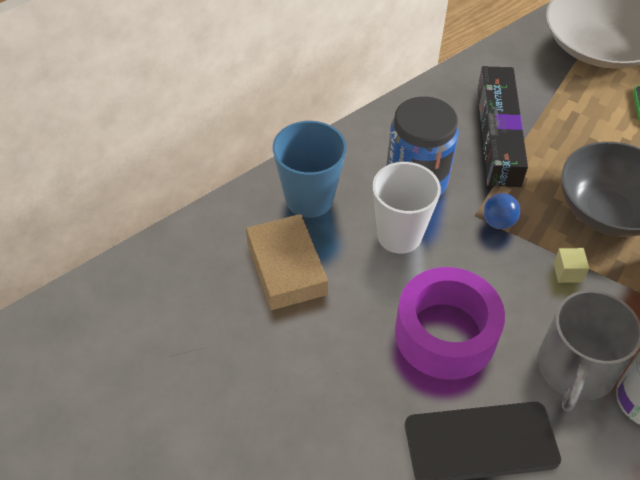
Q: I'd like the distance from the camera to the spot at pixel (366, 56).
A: 63.3 inches.
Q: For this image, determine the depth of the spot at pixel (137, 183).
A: 55.7 inches.
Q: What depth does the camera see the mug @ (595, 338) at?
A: 34.3 inches.
